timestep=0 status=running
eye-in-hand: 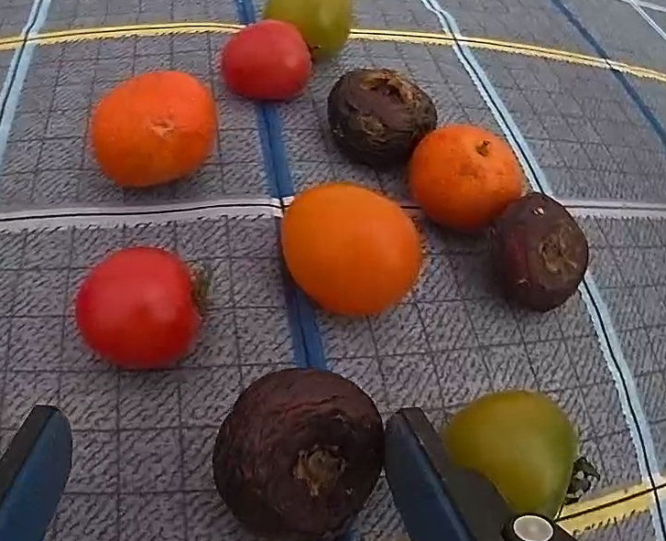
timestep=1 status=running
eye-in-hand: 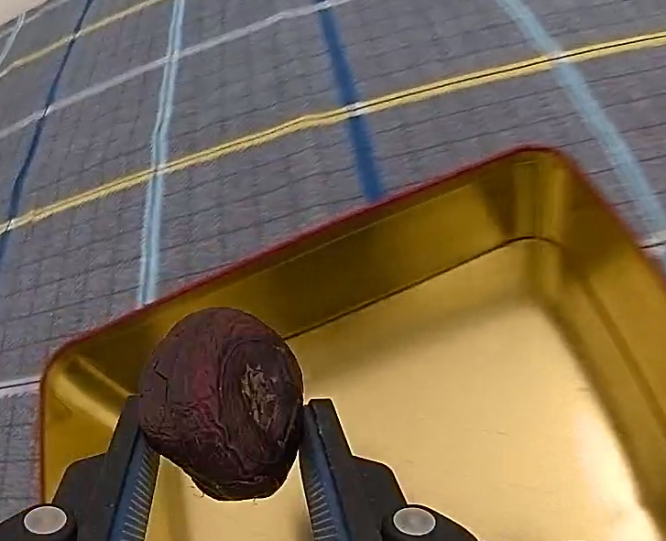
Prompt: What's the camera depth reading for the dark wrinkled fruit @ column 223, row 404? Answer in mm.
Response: 98

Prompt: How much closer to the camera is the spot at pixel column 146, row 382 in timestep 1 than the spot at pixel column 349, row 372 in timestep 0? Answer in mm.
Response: 51

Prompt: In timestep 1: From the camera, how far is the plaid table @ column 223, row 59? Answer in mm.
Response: 318

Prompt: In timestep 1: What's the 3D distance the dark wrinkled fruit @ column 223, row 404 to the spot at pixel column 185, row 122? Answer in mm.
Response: 228

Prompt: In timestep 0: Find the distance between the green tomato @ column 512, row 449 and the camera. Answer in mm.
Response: 115

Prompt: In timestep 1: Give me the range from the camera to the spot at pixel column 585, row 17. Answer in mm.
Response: 257

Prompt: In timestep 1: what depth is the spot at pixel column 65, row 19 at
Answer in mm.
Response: 447

